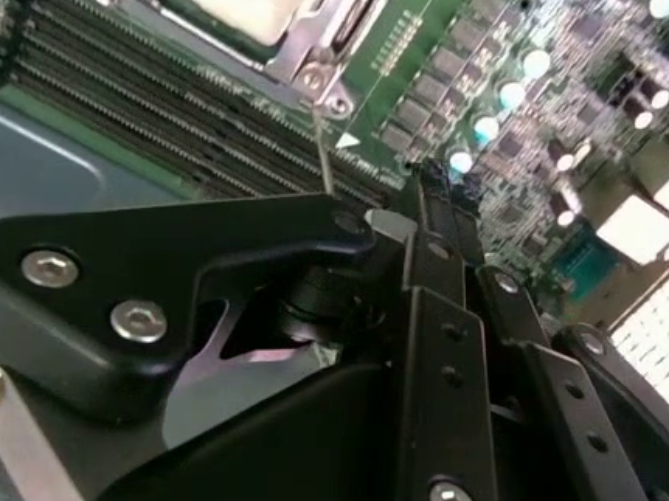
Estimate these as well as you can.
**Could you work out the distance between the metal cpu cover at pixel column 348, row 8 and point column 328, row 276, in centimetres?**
Looks like 11.5 centimetres.

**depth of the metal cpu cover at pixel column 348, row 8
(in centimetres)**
About 18.9 centimetres.

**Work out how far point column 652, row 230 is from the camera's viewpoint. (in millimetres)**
Approximately 191 millimetres.

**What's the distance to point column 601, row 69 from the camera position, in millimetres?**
Roughly 195 millimetres.

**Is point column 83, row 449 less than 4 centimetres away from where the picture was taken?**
No

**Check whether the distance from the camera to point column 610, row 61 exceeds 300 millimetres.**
No

